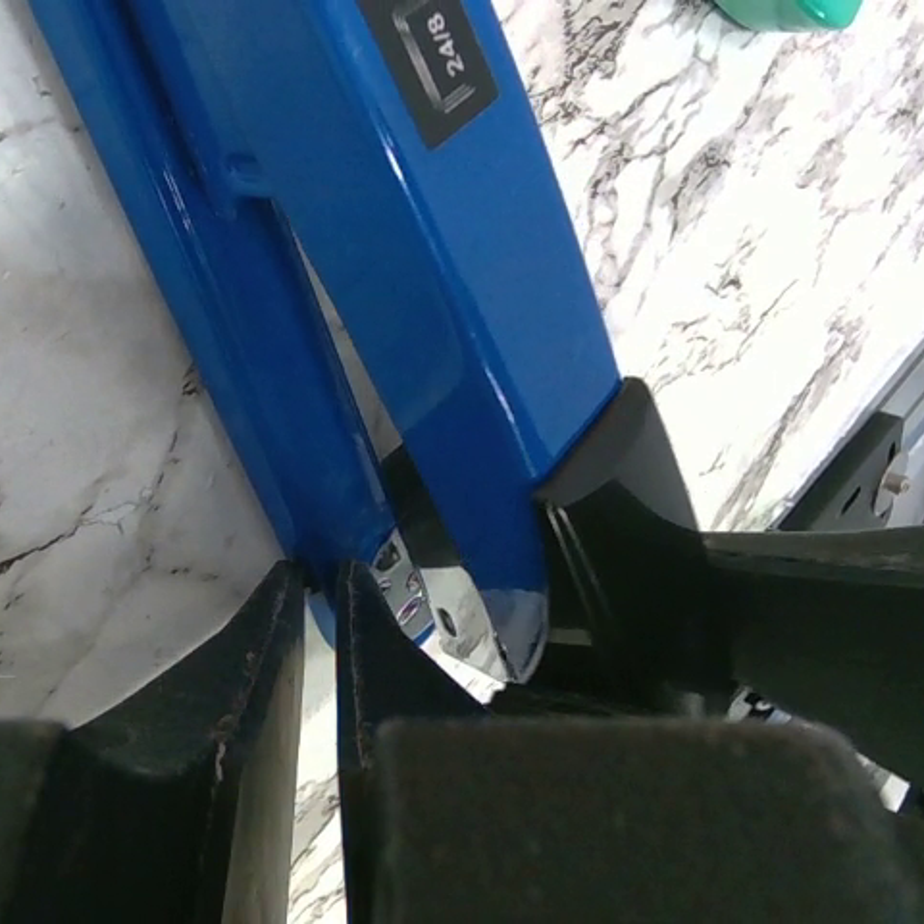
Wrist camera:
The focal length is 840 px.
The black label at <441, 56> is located 3.6 inches from the end effector's fingertips.
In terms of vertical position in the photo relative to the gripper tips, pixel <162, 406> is further up.
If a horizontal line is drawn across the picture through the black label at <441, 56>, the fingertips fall below it.
